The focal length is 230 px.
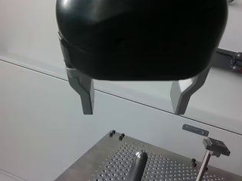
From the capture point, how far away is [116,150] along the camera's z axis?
0.571 meters

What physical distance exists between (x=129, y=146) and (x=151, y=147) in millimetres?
77

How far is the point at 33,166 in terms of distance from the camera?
1335mm

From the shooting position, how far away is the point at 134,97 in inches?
46.60

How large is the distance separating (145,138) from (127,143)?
53.9cm

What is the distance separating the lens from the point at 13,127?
1.342 meters

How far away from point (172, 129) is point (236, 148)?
305mm

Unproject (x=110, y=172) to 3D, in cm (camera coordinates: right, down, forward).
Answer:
(-2.2, 16.6, 46.0)

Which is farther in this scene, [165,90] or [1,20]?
[1,20]

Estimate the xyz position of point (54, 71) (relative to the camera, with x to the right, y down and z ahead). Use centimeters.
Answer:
(-37.5, -10.9, 130.0)

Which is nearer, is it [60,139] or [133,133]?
[133,133]

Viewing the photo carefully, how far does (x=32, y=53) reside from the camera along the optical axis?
154.2 cm

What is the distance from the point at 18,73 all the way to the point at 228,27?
3.900 ft

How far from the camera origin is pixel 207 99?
1323 mm

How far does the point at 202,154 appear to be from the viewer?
3.639ft

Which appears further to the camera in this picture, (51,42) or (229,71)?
(51,42)

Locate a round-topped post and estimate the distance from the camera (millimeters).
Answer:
(137, 166), 193 millimeters

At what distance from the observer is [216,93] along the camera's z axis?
1310 millimetres
